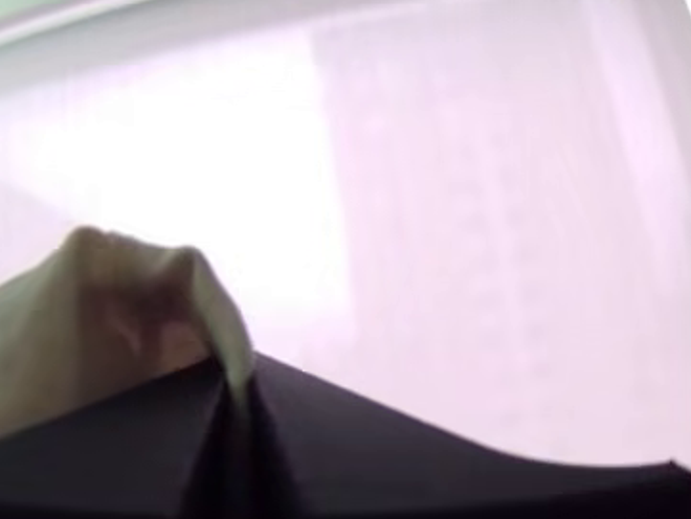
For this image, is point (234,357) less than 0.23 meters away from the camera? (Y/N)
Y

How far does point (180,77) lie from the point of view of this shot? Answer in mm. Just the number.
853

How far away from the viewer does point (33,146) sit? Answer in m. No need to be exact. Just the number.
0.87

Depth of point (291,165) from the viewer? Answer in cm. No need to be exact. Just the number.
83

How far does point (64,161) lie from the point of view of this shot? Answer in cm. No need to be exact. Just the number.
86

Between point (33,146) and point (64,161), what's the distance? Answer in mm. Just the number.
61

